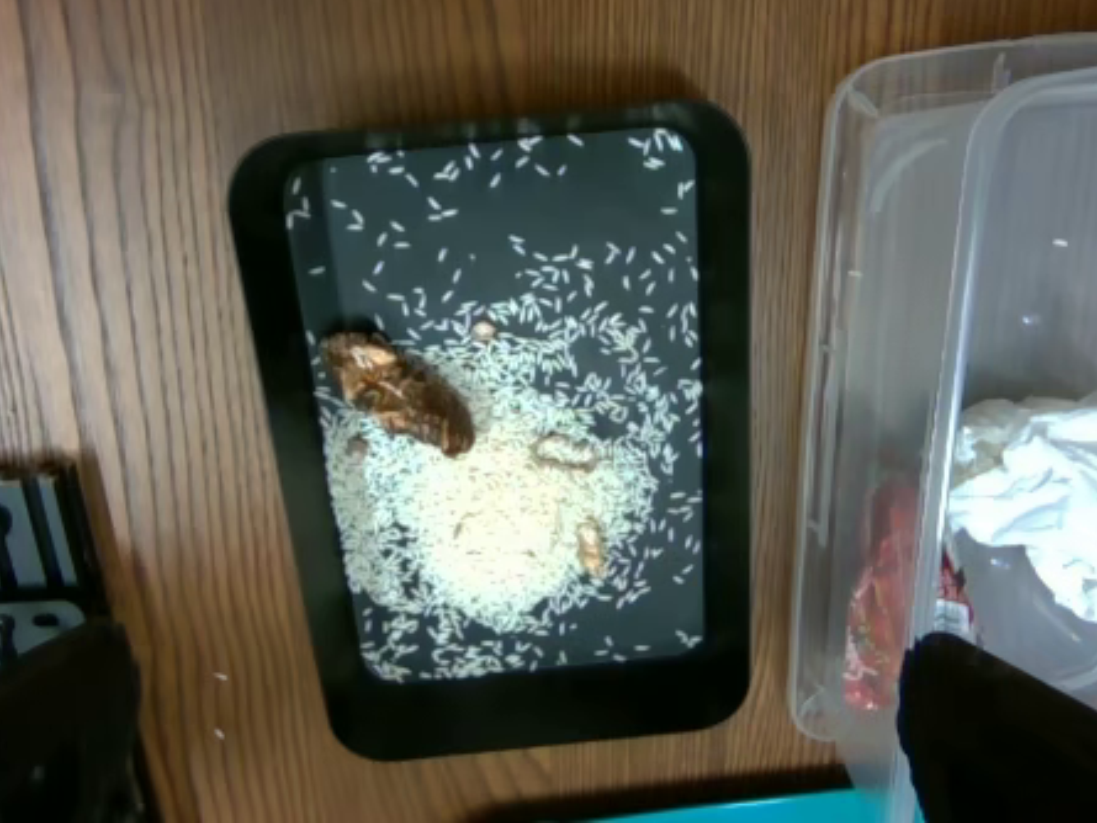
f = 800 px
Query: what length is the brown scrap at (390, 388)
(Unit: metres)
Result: It's about 0.074 m long.
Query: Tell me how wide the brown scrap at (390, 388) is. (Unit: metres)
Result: Best guess: 0.029 m.
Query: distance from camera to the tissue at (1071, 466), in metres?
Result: Approximately 0.309 m.
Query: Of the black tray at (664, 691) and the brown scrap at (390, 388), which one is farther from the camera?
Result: Looks like the black tray.
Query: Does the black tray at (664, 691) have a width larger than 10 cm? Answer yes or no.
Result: Yes
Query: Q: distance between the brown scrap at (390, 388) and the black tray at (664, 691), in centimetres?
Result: 20.5 cm
